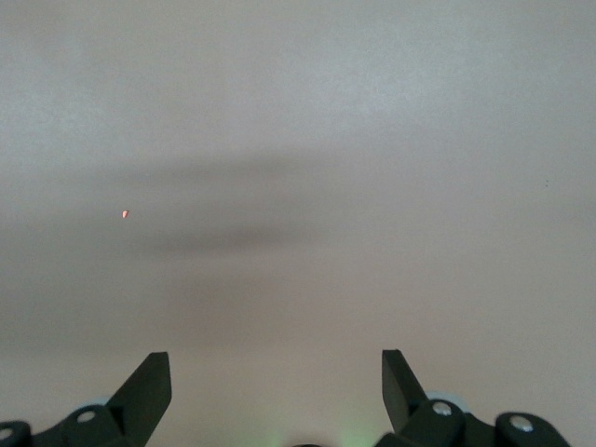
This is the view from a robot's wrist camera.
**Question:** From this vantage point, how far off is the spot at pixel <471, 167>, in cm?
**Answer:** Approx. 53.5 cm.

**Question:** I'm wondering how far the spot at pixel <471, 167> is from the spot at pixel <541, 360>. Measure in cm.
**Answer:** Approx. 37.3 cm.

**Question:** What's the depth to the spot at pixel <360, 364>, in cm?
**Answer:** Approx. 63.7 cm.

